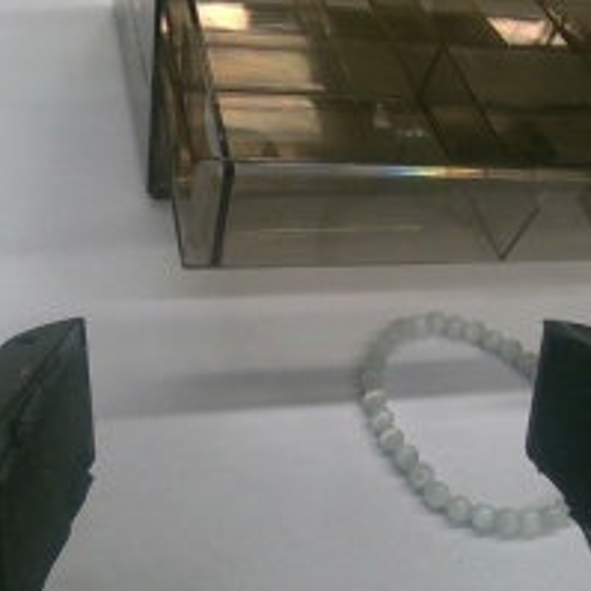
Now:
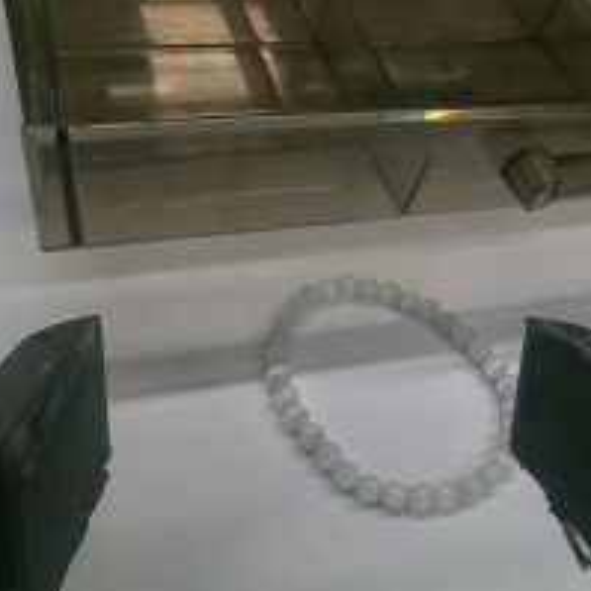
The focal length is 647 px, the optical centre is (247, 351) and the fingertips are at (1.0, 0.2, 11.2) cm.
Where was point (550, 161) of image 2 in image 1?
out of view
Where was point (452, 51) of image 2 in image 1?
[542, 114]
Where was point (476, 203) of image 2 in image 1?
[572, 255]
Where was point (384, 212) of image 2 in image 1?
[483, 257]
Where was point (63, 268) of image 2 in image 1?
[181, 286]
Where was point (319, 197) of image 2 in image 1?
[424, 239]
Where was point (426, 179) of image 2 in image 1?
[528, 230]
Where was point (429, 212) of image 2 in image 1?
[526, 259]
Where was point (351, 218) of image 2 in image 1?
[451, 260]
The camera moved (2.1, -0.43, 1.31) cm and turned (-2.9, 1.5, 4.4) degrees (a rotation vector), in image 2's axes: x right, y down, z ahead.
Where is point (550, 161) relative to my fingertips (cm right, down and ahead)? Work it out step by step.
Match in image 1: out of view, so can't triangulate
Estimated depth ≈ 13.6 cm
Right of the camera = (x - centre x) · depth / focal length = (550 - 247) · 13.6 / 647 = 6.4 cm
Down from the camera = (y - centre y) · depth / focal length = (161 - 351) · 13.6 / 647 = -4.0 cm
From the fingertips = (right, down, depth) - fingertips = (6.4, -4.0, 13.6) - (1.0, 0.2, 11.2) = (5.4, -4.2, 2.4) cm
Is that point where the fingertips would close? no
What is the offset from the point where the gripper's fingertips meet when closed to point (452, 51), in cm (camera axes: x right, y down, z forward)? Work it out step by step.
Match in image 1: (542, 114)
Lens distortion: small
Without the rotation = (542, 114) rotated by (2.9, -1.5, -4.4) degrees = (507, 57)
Parallax in x = 507 - 452 = 55 px
Pixels from centre = 507 - 247 = 260 px
Depth = (focal length · move right - pixels from centre · move ahead) / parallax = (647 · 2.1 - 260 · 1.31) / 55 = (1358.7 - 340.6) / 55 = 1018.1 / 55 = 18.5 cm
Right of the camera = (x - centre x) · depth / focal length = (452 - 247) · 18.5 / 647 = 5.9 cm
Down from the camera = (y - centre y) · depth / focal length = (51 - 351) · 18.5 / 647 = -8.6 cm
From the fingertips = (right, down, depth) - fingertips = (5.9, -8.6, 18.5) - (1.0, 0.2, 11.2) = (4.9, -8.8, 7.3) cm
Is that point where the fingertips would close? no
